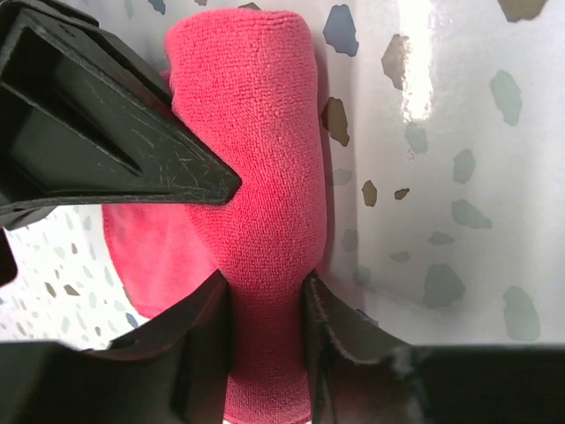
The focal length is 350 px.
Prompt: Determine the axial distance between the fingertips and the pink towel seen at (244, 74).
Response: 2.2 centimeters.

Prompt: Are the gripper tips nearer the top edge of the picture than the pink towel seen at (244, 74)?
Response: No.

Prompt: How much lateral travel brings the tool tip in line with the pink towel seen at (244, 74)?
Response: 0.5 centimeters to the left.

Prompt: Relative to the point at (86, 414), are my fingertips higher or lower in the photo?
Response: Higher.

